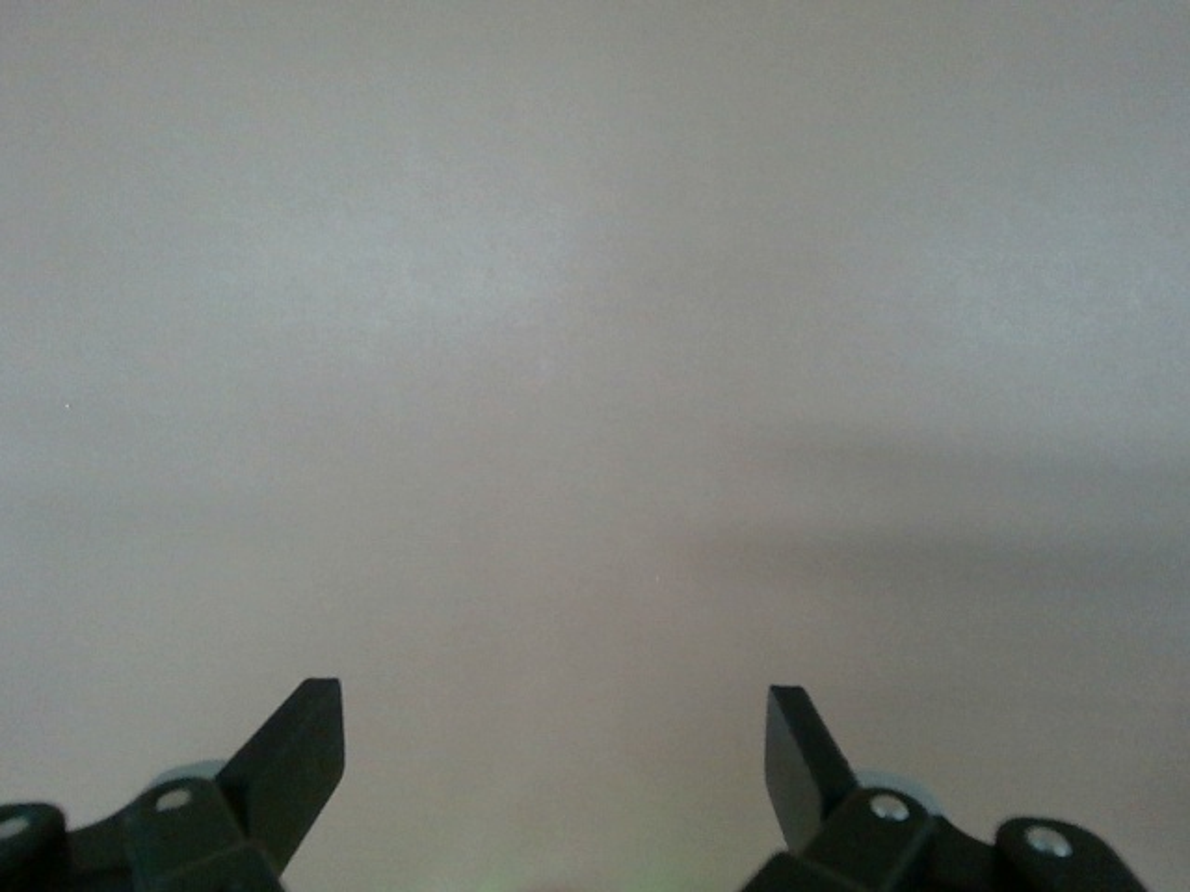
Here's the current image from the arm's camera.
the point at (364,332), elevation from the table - 0.0 centimetres
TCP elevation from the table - 45.8 centimetres
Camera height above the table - 61.1 centimetres
